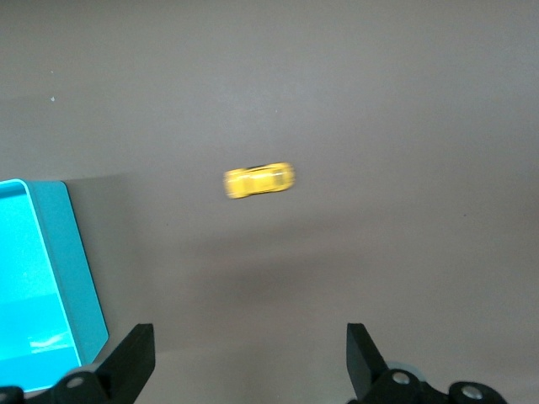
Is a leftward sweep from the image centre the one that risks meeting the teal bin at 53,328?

yes

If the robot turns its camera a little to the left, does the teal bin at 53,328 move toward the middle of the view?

yes

